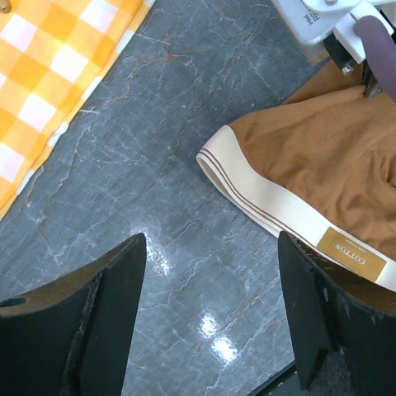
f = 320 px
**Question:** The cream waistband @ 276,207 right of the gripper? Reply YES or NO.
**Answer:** YES.

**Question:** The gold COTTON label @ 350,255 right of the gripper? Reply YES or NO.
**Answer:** YES.

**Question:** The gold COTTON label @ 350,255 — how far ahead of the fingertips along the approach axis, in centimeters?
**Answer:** 6.4 cm.

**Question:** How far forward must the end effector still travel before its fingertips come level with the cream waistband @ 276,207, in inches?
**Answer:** 3.7 in.

